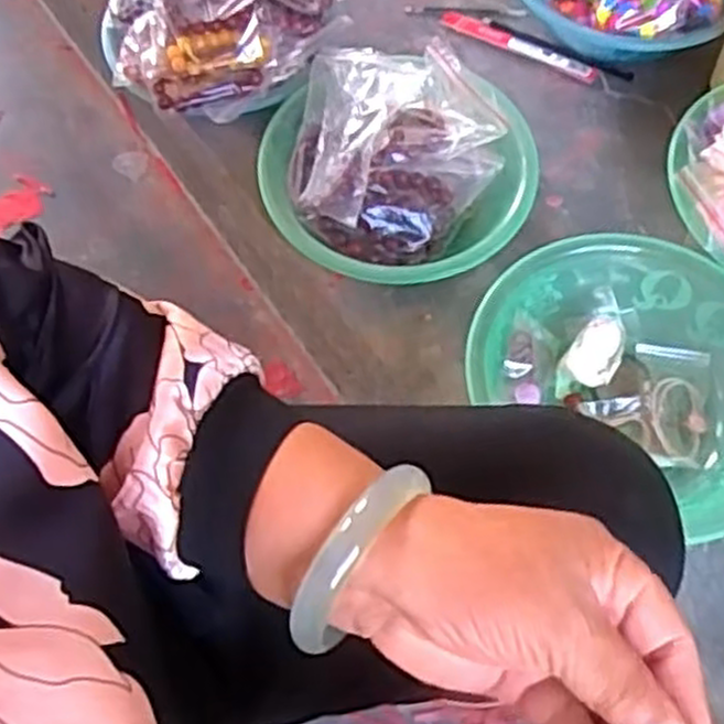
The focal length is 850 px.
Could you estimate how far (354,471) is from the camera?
12.70 inches

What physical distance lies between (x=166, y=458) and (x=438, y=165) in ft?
1.676

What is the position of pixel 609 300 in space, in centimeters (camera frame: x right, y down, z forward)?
(20.5, -5.4, 72.6)

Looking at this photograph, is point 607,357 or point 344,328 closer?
point 607,357

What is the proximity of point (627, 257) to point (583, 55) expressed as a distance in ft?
0.872

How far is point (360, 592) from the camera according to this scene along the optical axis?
0.312 meters

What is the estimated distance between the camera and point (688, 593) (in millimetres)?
667

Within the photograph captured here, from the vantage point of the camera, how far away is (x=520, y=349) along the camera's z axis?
714mm

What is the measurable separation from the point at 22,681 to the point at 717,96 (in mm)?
733

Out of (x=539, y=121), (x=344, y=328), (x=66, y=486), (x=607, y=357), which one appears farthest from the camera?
(x=539, y=121)

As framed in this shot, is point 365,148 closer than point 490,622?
No

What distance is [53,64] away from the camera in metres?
1.153

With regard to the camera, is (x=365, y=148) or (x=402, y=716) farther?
(x=402, y=716)

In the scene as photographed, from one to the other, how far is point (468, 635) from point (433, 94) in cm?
58.3

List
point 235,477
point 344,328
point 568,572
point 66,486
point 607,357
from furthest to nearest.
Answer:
point 344,328 → point 607,357 → point 235,477 → point 568,572 → point 66,486

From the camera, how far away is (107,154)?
1073mm

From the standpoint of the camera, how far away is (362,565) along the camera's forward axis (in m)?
0.303

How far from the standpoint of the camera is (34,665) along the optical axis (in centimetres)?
24.8

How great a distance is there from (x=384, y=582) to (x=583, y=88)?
70.4cm

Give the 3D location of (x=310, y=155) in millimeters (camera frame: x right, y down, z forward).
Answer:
(-48, -191, 768)

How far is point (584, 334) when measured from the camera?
27.67 inches

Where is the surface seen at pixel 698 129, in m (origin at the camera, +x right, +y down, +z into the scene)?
(0.291, -0.204, 0.746)

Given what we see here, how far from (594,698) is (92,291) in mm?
244
